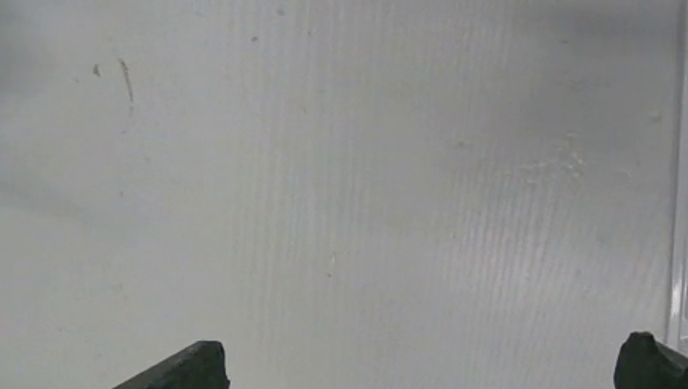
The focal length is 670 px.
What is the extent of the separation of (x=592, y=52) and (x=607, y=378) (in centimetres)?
14.0

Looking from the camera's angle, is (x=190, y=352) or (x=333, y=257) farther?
(x=333, y=257)

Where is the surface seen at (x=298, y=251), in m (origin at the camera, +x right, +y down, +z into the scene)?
(-0.022, 0.027, 0.322)

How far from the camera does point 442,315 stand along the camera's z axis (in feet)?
0.989

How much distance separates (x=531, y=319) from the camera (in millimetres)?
285

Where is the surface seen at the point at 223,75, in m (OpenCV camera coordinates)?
(-0.053, -0.052, 0.311)

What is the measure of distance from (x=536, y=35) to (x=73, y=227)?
25.7 cm

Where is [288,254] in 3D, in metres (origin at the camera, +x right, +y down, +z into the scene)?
(-0.026, 0.029, 0.324)

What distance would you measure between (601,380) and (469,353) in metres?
0.061

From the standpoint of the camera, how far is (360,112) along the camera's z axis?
28.9 cm

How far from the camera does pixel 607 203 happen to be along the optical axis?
25.8 centimetres

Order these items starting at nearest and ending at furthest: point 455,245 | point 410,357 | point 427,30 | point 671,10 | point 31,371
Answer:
point 671,10
point 427,30
point 455,245
point 410,357
point 31,371

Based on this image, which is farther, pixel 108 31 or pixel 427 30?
pixel 108 31

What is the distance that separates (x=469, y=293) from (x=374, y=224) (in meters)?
0.052

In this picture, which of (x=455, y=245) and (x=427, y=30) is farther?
(x=455, y=245)

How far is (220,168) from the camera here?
1.067 ft

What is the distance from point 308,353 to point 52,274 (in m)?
0.156

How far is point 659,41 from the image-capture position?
236mm

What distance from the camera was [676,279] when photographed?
24.8cm

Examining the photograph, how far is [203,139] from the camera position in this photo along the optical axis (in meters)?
0.324

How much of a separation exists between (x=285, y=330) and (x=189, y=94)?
0.121 metres

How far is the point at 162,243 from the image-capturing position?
352mm

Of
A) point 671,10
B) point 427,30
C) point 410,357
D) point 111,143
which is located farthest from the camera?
point 111,143
